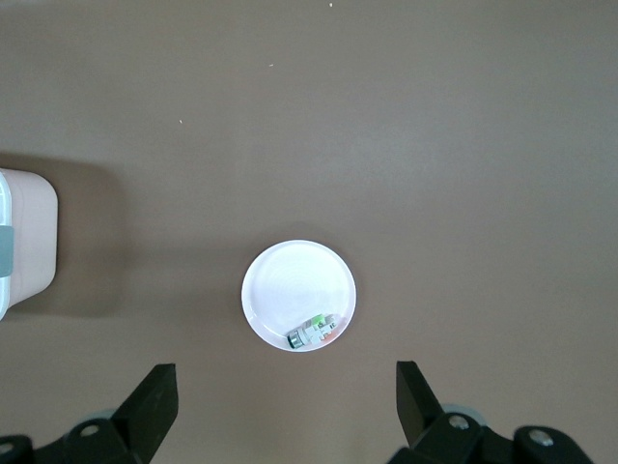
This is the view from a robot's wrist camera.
Do you know how wide the white plate is in mm? Number only.

181

